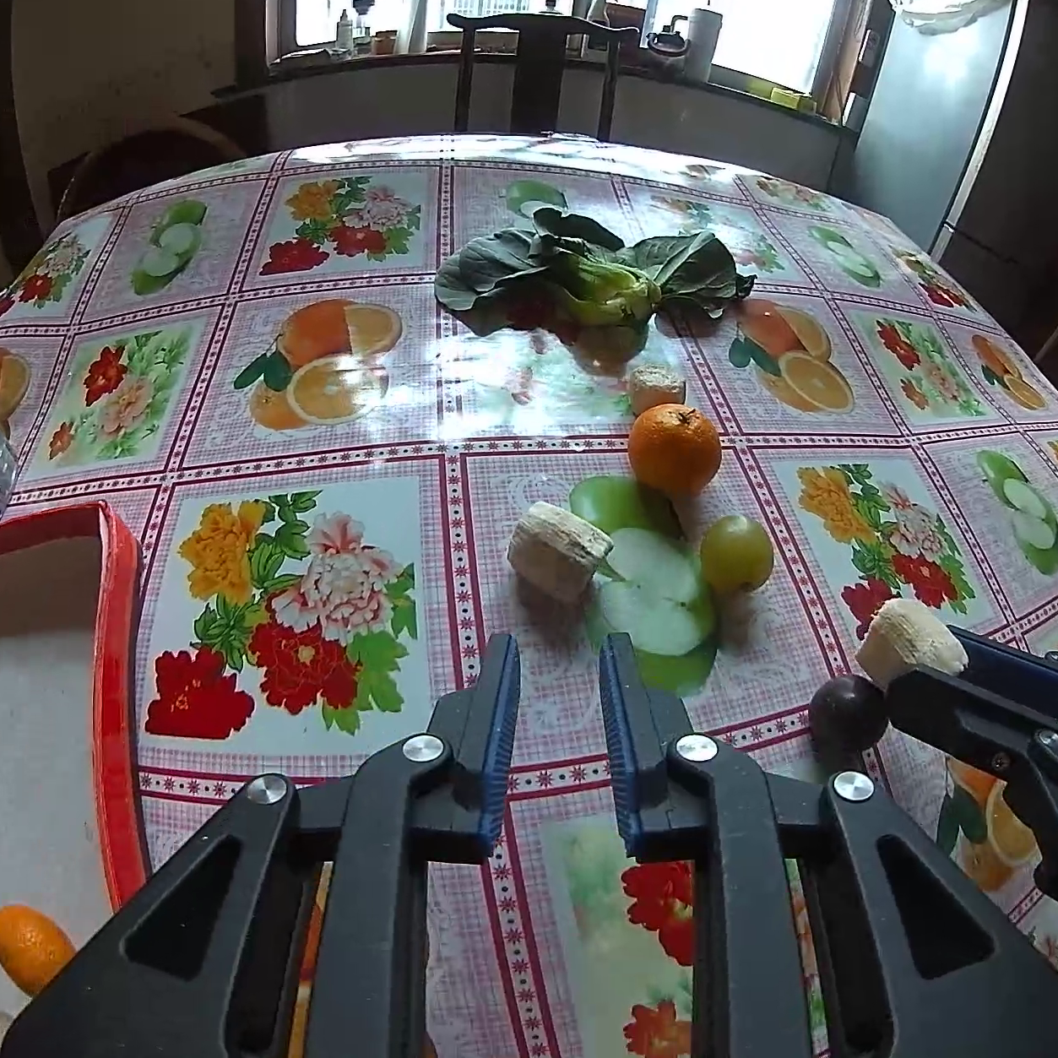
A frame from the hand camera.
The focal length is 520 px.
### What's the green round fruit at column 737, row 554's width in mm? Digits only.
26

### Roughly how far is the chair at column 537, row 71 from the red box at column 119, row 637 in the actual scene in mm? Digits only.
1381

